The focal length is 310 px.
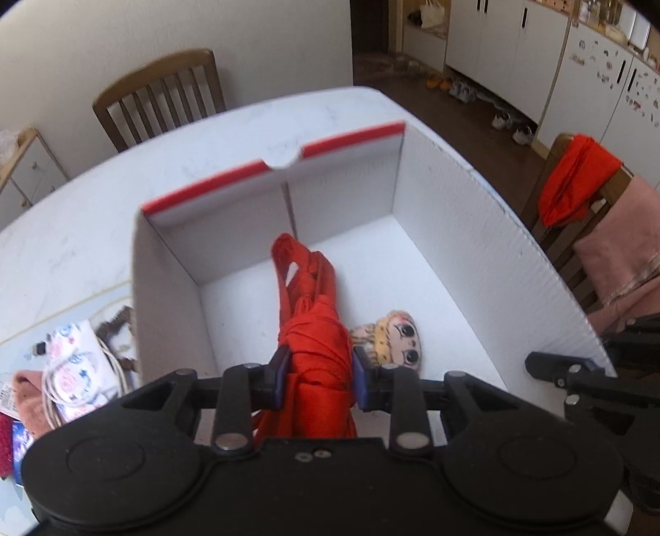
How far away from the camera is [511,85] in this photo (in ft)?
4.404

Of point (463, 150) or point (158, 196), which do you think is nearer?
point (158, 196)

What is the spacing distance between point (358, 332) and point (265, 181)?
116 millimetres

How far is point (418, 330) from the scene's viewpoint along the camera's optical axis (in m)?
0.224

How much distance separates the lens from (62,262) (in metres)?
0.293

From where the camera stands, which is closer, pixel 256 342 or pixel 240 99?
pixel 256 342

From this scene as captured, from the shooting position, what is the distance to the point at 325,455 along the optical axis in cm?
5.7

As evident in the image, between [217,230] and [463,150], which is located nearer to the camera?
[217,230]

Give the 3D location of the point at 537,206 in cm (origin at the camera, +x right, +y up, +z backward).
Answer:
(39.8, 14.1, -46.6)

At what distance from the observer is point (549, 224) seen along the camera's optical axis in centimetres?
43.8

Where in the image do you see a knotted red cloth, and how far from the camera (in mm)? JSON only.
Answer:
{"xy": [315, 330], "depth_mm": 137}

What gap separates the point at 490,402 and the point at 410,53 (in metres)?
2.922

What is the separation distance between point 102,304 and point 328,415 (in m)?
0.274

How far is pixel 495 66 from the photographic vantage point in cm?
136.8

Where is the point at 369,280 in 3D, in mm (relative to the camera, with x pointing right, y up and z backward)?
(36, 1, -248)

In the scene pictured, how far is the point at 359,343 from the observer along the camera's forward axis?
19.5 cm

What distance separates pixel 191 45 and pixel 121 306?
94.8cm

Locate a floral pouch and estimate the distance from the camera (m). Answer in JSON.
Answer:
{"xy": [74, 359], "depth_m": 0.199}

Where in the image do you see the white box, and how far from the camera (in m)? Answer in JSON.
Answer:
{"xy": [474, 231], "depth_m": 0.187}

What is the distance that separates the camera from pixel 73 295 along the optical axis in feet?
0.872
